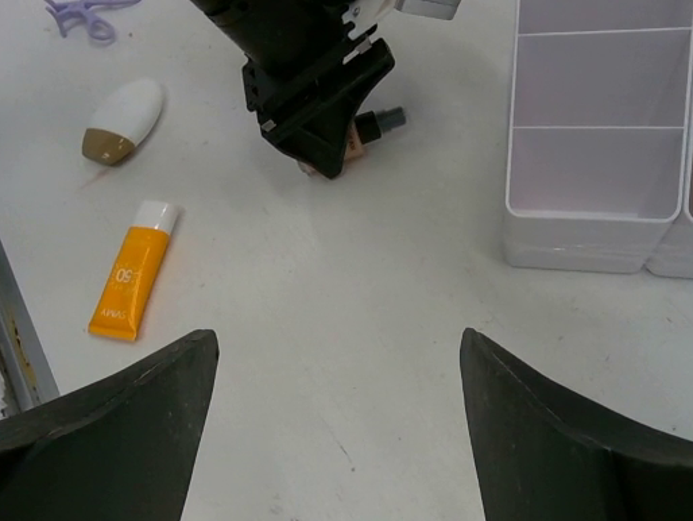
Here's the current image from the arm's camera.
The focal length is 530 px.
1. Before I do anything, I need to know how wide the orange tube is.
0.035 metres.
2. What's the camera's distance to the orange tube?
0.403 metres.
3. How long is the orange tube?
0.114 metres.
